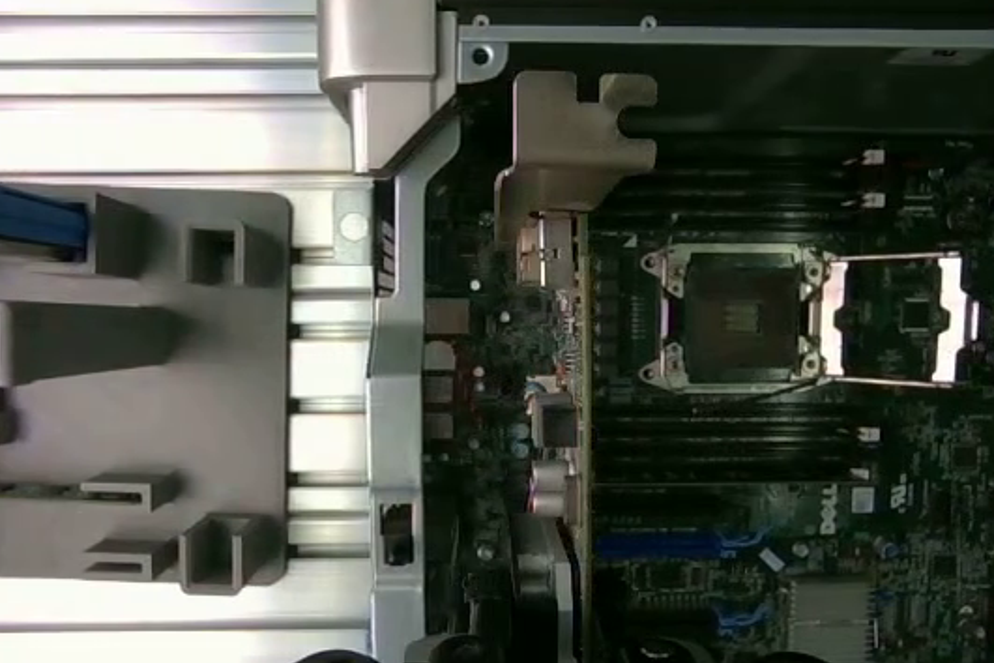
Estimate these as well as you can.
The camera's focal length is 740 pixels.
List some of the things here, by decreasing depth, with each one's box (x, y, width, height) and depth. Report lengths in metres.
- blue plastic part: [593, 528, 174, 32], 0.382 m
- blue plastic part: [715, 603, 56, 32], 0.376 m

